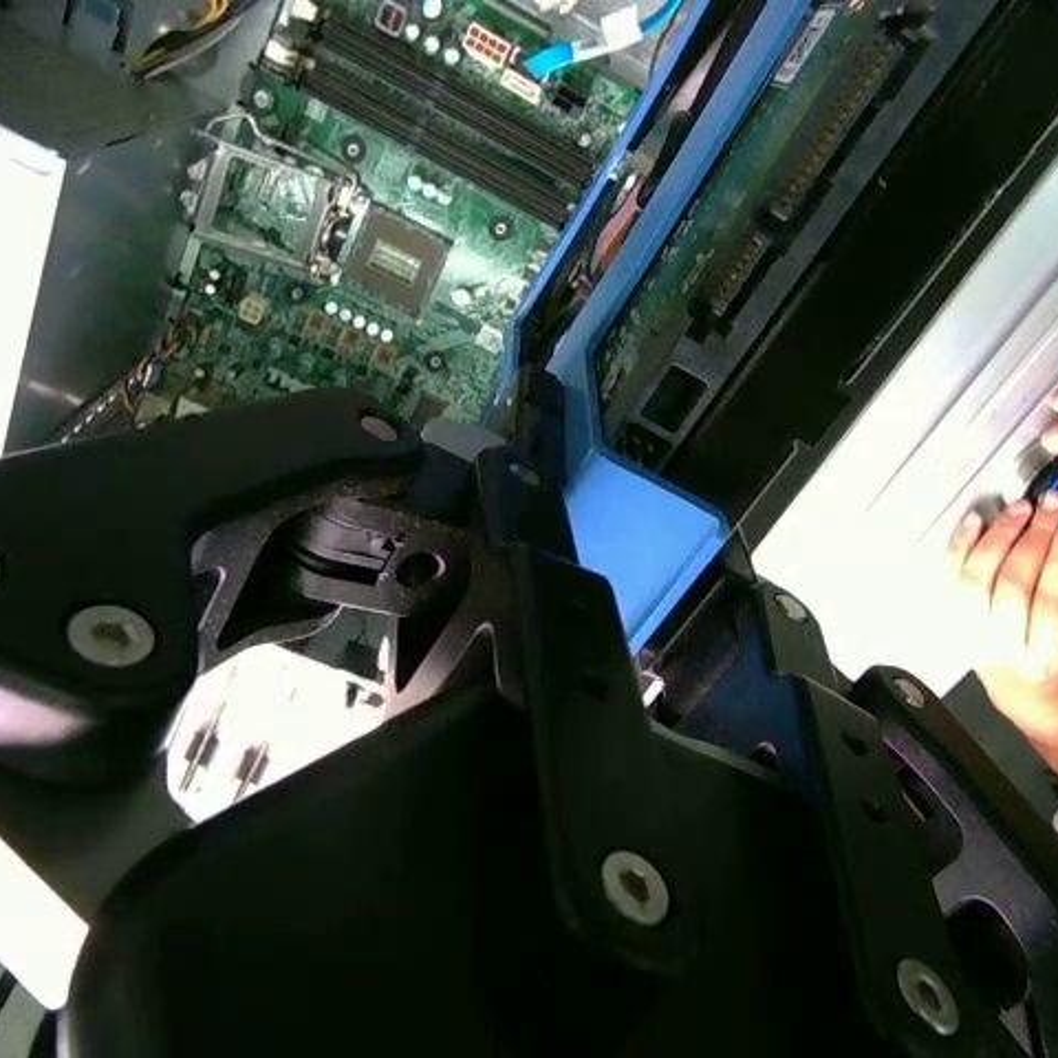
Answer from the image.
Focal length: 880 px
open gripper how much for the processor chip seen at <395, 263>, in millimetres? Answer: Probably around 41 millimetres.
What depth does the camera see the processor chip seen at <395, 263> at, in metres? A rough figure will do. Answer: That's 0.42 metres.
